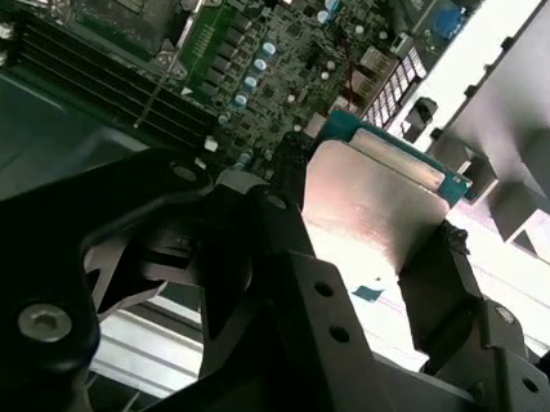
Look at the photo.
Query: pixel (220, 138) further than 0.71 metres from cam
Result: no
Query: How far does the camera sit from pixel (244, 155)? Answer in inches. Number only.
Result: 15.1
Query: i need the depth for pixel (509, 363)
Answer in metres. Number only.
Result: 0.090
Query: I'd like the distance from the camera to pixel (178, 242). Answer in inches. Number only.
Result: 4.1
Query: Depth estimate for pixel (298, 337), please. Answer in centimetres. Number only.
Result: 7.5
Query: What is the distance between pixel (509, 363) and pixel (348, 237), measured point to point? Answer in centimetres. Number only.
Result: 6.5
